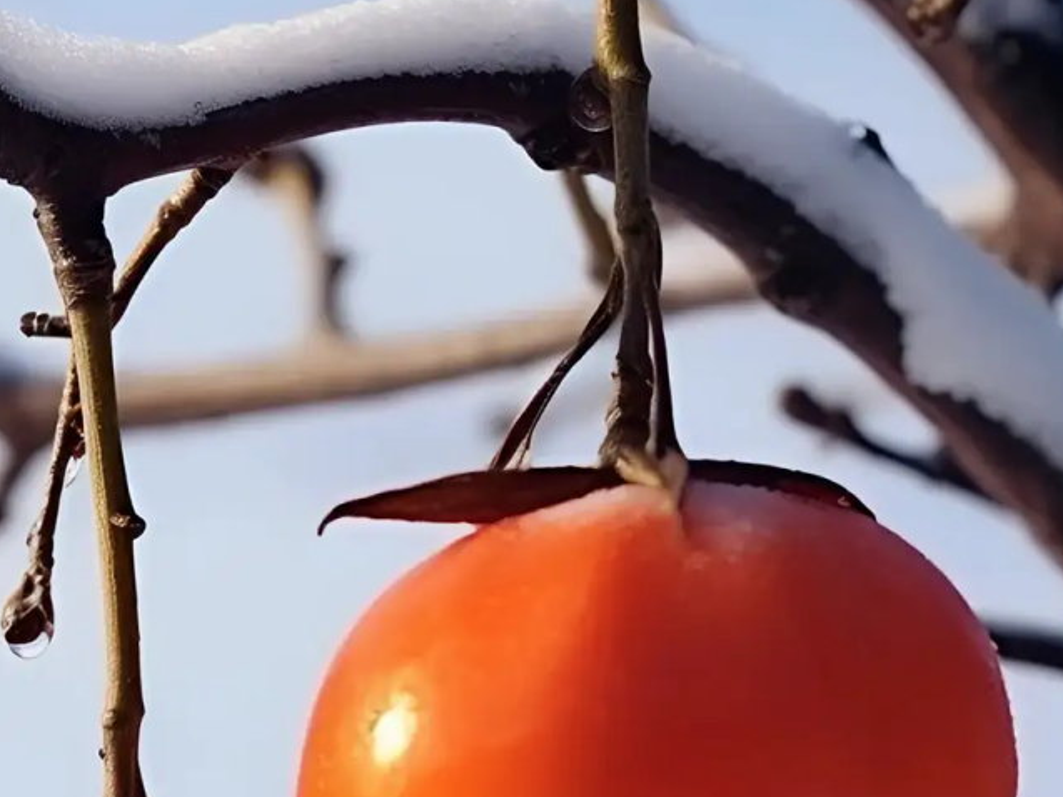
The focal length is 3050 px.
point-to-point distance the spot at 651,539–the thin twig at 117,586:
5.4 cm
the persimmon calyx at 568,489 distance from viewpoint:
30.3 cm
the spot at 651,539 depth from viewpoint:
29.2 cm
the thin twig at 117,586 camera distance:
30.5 cm
the spot at 868,559 camera depth:
29.5 cm
estimated depth of the spot at 670,707:
28.5 cm
